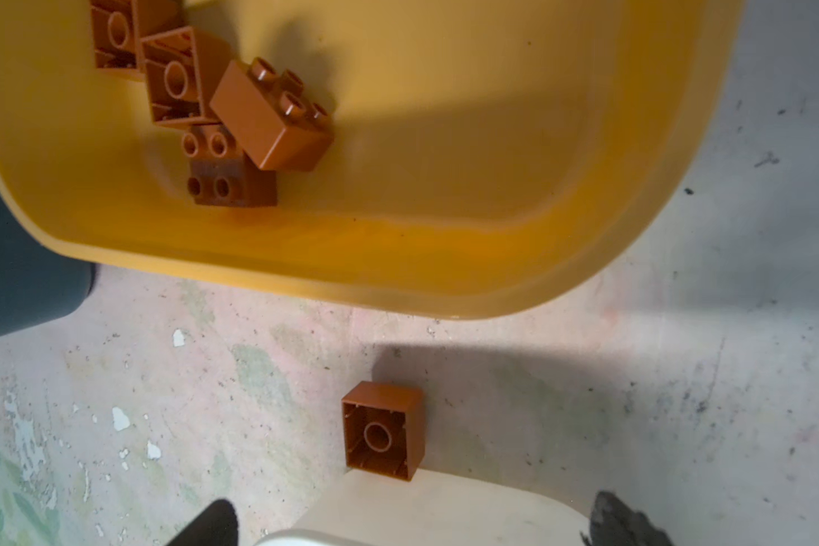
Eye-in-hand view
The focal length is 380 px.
Aligning the claw with the yellow rounded plastic tub at 515,80 in the gripper's frame takes 4.0 centimetres to the right and 9.2 centimetres up.
